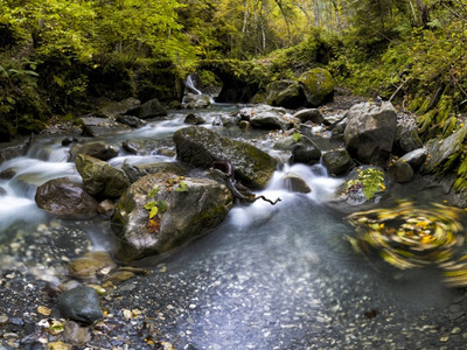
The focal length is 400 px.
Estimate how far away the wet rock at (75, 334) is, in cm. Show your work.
Endpoints: (63, 333), (91, 333)
Actual size: about 26.0 cm
Size in pixels = 91 - 63 = 28 px
Distance = focal length * actual size / size in pixels = 400 * 26.0 / 28 = 371.4 cm
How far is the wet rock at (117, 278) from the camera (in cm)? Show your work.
Endpoints: (103, 286), (134, 272)
Actual size: about 40.9 cm
Size in pixels = sqrt((134 - 103)^2 + (286 - 272)^2) = 34 px
Distance = focal length * actual size / size in pixels = 400 * 40.9 / 34 = 481.2 cm
